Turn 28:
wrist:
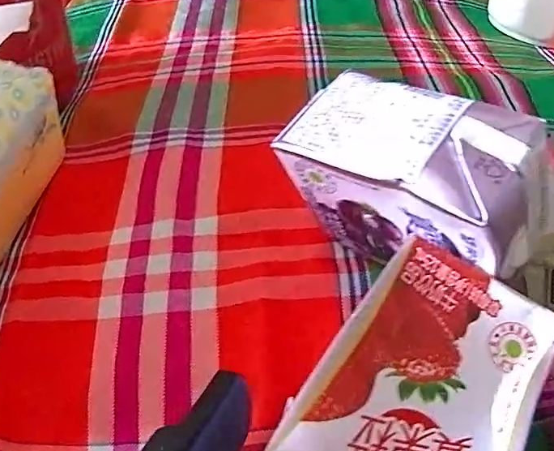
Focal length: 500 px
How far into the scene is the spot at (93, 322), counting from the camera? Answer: 16.0 cm
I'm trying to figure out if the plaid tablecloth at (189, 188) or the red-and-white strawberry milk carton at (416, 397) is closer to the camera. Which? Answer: The red-and-white strawberry milk carton
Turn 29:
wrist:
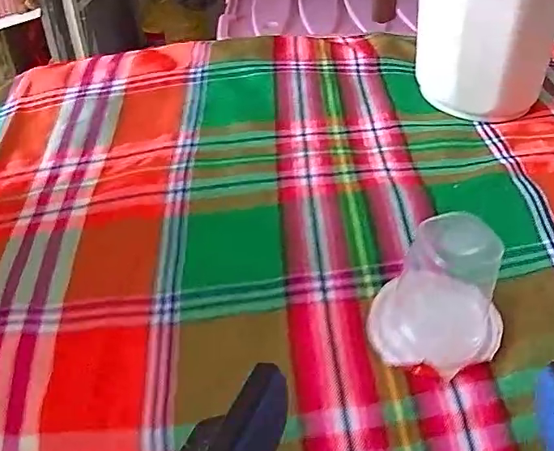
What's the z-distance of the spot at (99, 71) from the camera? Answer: 30.6 cm
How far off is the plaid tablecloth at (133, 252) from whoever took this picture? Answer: 20.9 cm
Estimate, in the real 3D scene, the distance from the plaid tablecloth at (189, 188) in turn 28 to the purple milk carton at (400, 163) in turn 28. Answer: 10.5 cm
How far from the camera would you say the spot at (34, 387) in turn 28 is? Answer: 14.4 cm
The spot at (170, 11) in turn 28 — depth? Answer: 31.3 cm
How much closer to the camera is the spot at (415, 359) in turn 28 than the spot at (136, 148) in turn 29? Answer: 15.5 cm
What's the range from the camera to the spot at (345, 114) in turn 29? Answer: 26.6 cm
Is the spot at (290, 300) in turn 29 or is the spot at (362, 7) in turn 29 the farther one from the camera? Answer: The spot at (362, 7) in turn 29
